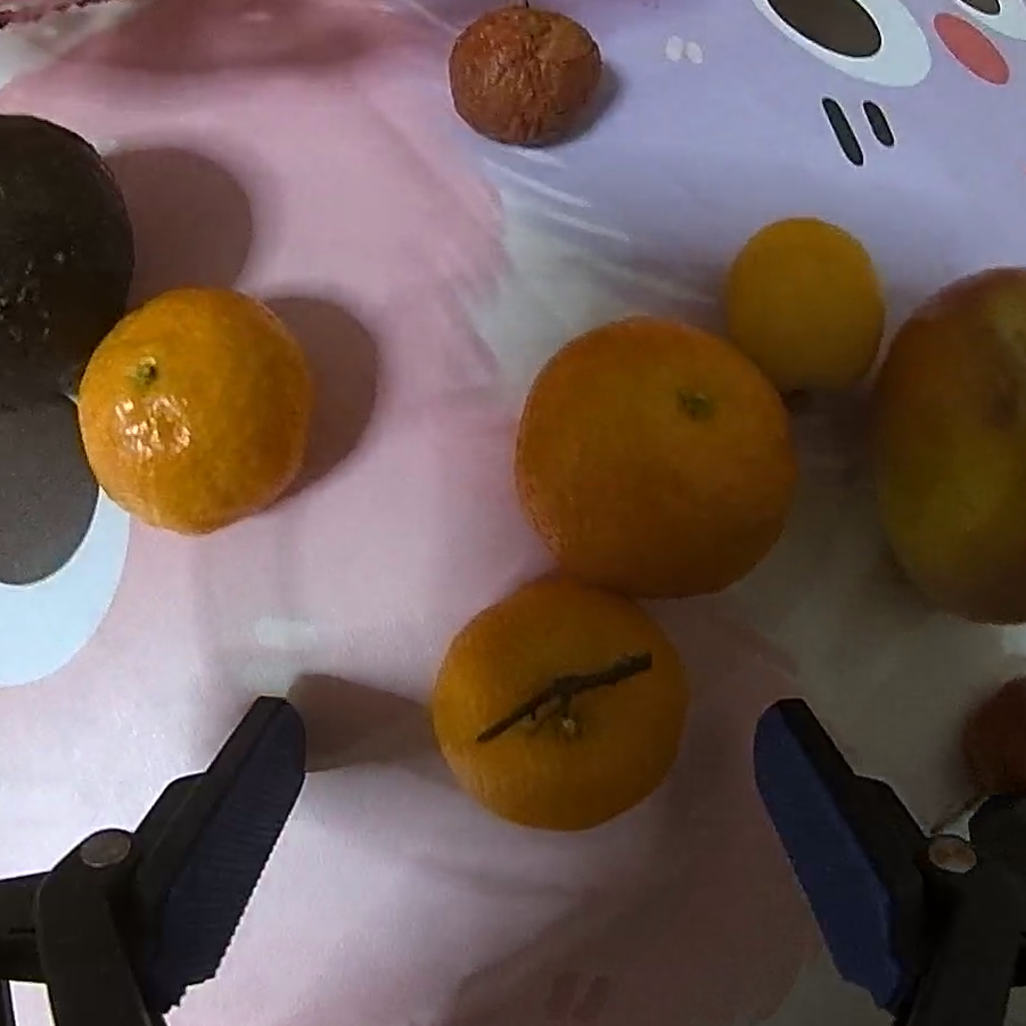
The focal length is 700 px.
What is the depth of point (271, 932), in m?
0.115
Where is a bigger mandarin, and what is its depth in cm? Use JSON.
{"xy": [657, 456], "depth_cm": 9.5}
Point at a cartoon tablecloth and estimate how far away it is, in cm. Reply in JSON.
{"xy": [639, 131], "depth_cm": 14.0}
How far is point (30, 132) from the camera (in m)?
0.083
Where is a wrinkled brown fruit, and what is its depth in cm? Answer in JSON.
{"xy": [525, 73], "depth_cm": 11.5}
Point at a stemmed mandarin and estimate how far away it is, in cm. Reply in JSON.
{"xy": [558, 705], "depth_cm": 9.3}
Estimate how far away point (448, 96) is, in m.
0.136
